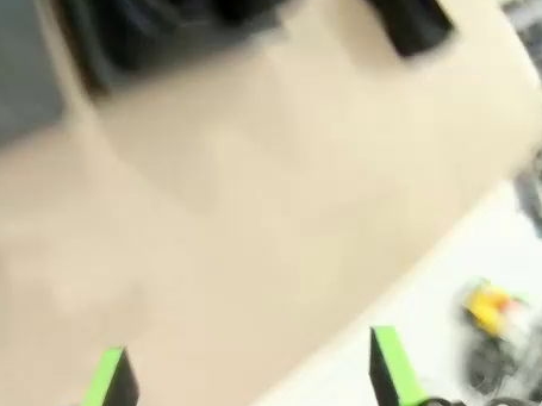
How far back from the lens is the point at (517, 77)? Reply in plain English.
In camera coordinates, the point at (517, 77) has a depth of 0.803 metres.
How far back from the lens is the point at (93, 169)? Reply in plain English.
In camera coordinates, the point at (93, 169) has a depth of 0.401 metres.
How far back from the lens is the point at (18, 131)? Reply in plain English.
In camera coordinates, the point at (18, 131) has a depth of 0.316 metres.
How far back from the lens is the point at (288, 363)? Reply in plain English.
In camera coordinates, the point at (288, 363) has a depth of 0.475 metres.
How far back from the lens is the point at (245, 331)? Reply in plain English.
In camera coordinates, the point at (245, 331) has a depth of 0.455 metres.
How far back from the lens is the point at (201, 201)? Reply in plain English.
In camera coordinates, the point at (201, 201) has a depth of 0.450 metres.
